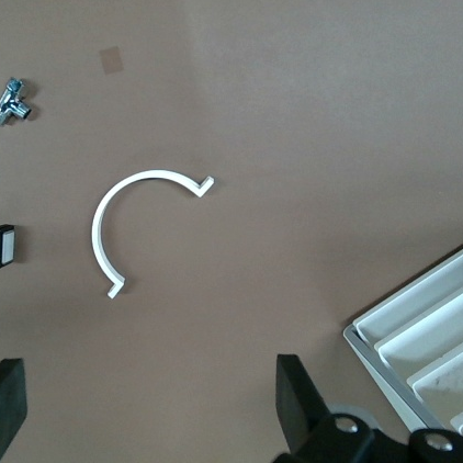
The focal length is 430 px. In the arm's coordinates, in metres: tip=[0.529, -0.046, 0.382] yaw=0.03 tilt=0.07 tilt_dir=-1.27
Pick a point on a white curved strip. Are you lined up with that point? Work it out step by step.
White curved strip: at (150, 174)
Going straight down, the gripper lands at: (166, 206)
Gap right in the image ≈ -0.018 m
Gap up in the image ≈ 0.043 m
Image right, in the arm's axes = (cos(yaw), sin(yaw)) = (cos(0.03), sin(0.03)) = (1.000, 0.030)
Image up, in the arm's axes = (-sin(yaw), cos(yaw)) = (-0.030, 1.000)
Move = gap right × image right + gap up × image up = -0.018 × (1.000, 0.030) + 0.043 × (-0.030, 1.000) = (-0.019, 0.042) m
New position = tip + move = (0.529, -0.046) + (-0.019, 0.042) = (0.510, -0.004) m
Distance to move = √((-0.019)² + 0.042²) = 0.046 m
Lined up (within 0.02 m)? 0.046 ≥ 0.02, so no
